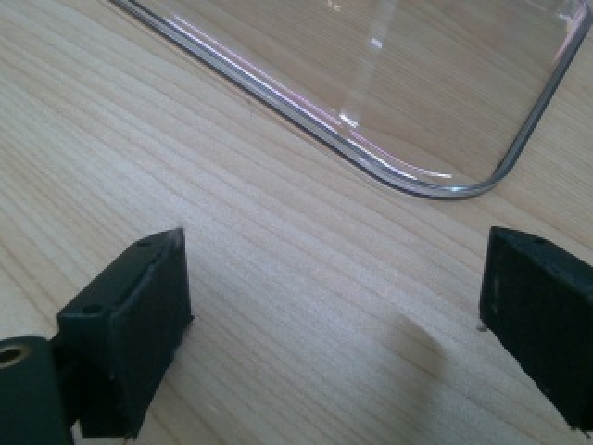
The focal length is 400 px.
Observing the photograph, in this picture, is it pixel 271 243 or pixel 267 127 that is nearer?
pixel 271 243

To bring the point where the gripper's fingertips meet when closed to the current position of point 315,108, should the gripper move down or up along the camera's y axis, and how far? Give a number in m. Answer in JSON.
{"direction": "up", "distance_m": 0.051}

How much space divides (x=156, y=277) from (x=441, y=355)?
82 millimetres

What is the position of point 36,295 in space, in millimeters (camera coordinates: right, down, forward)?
(-66, 18, 102)

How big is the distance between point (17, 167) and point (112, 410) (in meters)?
0.091

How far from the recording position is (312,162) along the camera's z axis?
0.142 metres

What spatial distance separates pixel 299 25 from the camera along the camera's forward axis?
0.184 m

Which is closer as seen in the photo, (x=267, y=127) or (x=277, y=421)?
(x=277, y=421)

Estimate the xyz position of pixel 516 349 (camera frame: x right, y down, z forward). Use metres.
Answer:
(0.046, 0.026, 0.083)

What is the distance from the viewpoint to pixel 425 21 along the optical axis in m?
0.207

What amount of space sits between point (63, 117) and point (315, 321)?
0.344 ft

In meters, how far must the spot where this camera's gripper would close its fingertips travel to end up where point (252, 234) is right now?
0.026

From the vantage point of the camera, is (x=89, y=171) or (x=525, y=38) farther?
(x=525, y=38)

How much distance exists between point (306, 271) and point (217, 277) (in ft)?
0.084

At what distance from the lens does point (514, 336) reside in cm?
8.4

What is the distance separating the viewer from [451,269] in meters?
0.129

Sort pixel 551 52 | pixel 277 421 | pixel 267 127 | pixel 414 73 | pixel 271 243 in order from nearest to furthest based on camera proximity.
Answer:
pixel 277 421
pixel 271 243
pixel 267 127
pixel 414 73
pixel 551 52

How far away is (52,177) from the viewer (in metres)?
0.120

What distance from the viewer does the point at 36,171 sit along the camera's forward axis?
12.0 cm

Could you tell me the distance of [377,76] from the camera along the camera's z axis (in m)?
0.175

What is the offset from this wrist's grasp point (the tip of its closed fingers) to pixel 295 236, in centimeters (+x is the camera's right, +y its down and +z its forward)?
(-1.0, -0.2, 1.2)

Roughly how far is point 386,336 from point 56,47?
15.4 cm

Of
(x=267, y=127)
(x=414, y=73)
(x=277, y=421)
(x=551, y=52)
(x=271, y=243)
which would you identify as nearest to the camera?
(x=277, y=421)

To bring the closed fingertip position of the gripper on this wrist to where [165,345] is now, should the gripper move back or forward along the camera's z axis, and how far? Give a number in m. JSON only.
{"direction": "back", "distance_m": 0.034}

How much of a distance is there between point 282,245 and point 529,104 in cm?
14.3

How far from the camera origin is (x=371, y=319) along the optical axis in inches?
4.52

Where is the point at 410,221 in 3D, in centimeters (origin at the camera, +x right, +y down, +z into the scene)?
(3.9, 0.0, 13.6)
